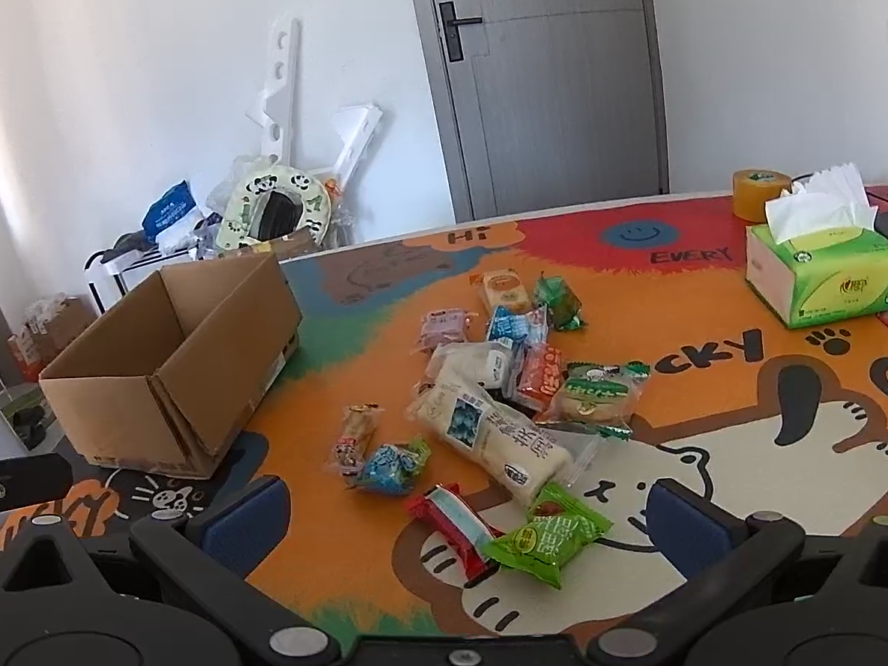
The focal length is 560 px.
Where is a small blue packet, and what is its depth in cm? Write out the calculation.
Pixel: (390, 468)
Edges: (372, 454), (418, 479)
Size in pixels = √((418 - 372)² + (479 - 454)²) = 52 px
True size ≈ 3.2 cm
Distance from the camera = focal length × true size / size in pixels = 560 × 3.2 / 52 = 34.5 cm
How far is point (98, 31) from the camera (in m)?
1.646
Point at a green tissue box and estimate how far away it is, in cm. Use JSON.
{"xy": [824, 285], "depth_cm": 38.5}
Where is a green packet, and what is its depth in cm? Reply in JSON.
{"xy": [551, 536], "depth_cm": 26.4}
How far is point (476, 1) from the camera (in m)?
1.710
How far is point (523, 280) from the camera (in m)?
0.569
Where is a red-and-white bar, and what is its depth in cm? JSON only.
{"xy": [453, 521], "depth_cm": 29.5}
